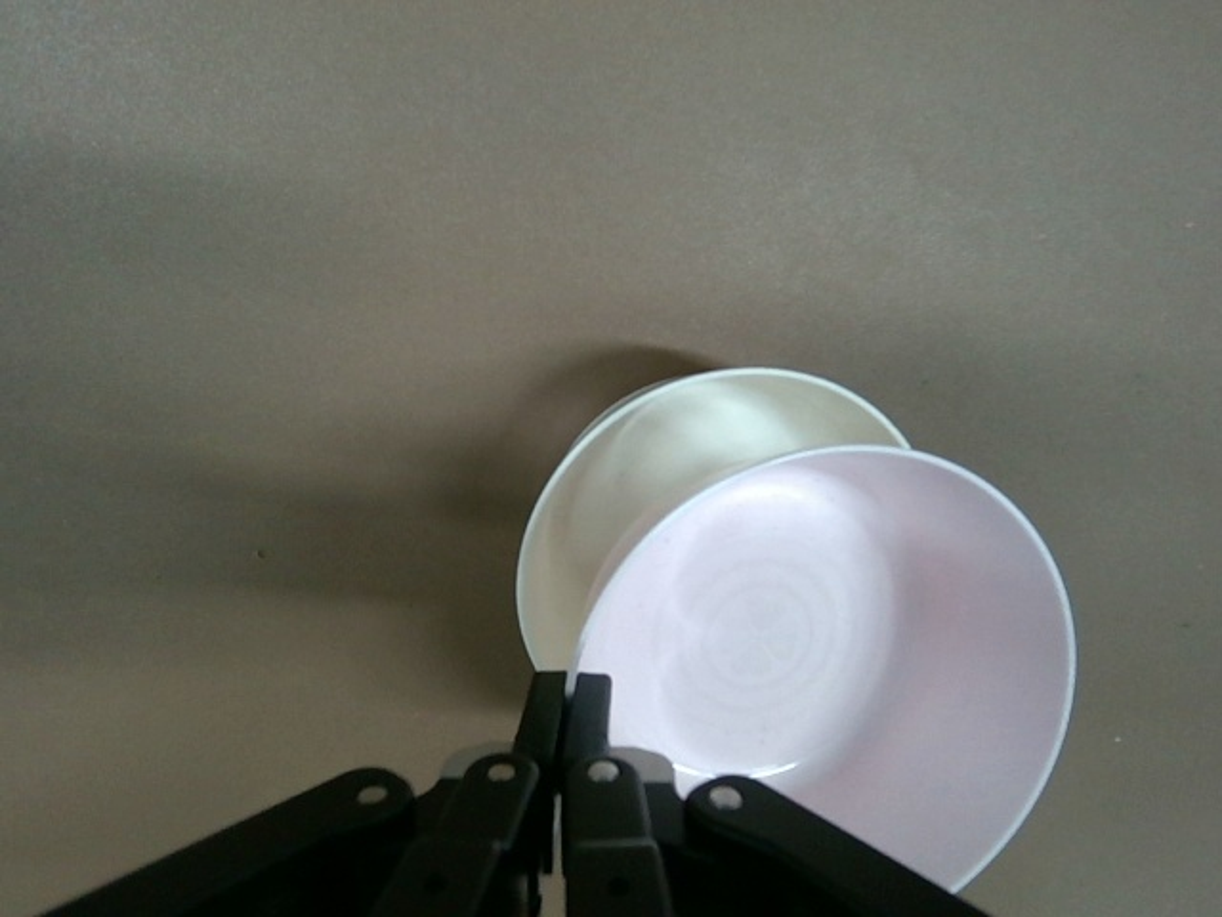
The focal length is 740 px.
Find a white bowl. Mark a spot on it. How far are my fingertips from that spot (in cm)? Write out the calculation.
Where the fingertips would meet: at (570, 746), depth ≈ 16.4 cm
White bowl: at (842, 629), depth ≈ 18.0 cm
Ahead = object depth − fingertip depth = 18.0 − 16.4 = 1.6 cm
Right of the fingertips ≈ 6.5 cm
Down from the fingertips ≈ -2.3 cm
Distance = √(ahead² + right² + down²) = √(1.6² + 6.5² + (-2.3)²) = 7.1 cm
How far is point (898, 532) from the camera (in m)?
0.168
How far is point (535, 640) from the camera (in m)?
0.214
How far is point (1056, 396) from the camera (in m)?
0.247
